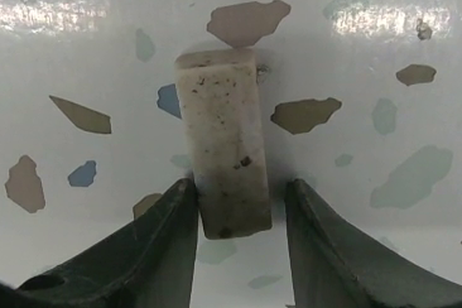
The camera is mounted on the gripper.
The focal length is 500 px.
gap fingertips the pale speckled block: 2.4 cm
